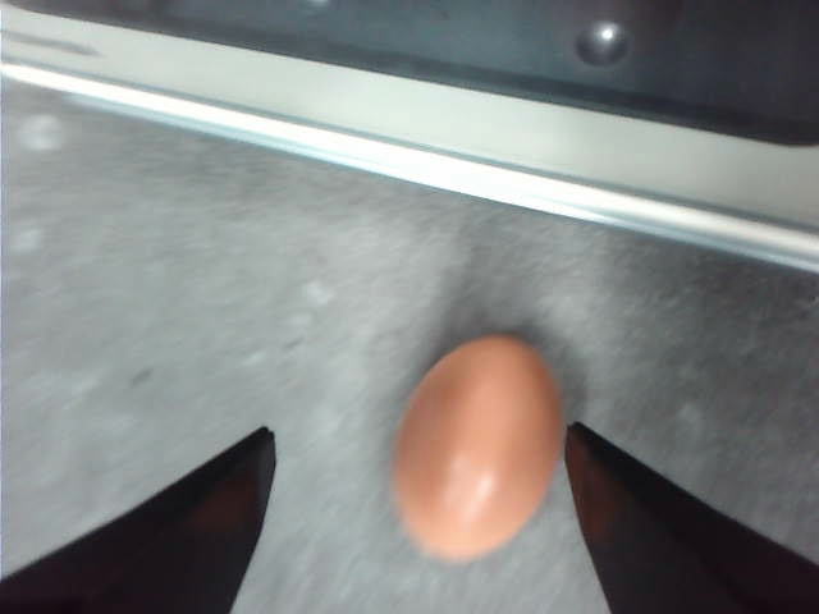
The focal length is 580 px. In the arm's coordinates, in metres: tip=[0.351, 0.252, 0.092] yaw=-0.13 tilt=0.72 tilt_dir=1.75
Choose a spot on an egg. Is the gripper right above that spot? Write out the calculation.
Egg: at (479, 445)
Going straight down, the gripper lands at: (449, 451)
Offset right in the picture ≈ 0.007 m
Offset up in the picture ≈ 0.001 m
Picture right, in the arm's axes = (cos(yaw), sin(yaw)) = (cos(-0.13), sin(-0.13)) = (0.992, -0.130)
Picture up, in the arm's axes = (-sin(yaw), cos(yaw)) = (0.130, 0.992)
Move = offset right · picture right + offset up · picture up = 0.007 · (0.992, -0.130) + 0.001 · (0.130, 0.992) = (0.007, 0.000) m
Target = tip + move = (0.351, 0.252) + (0.007, 0.000) = (0.358, 0.252) m
Distance to move = √(0.007² + 0.000²) = 0.007 m
Lined up (within 0.02 m)? 0.007 < 0.02, so yes
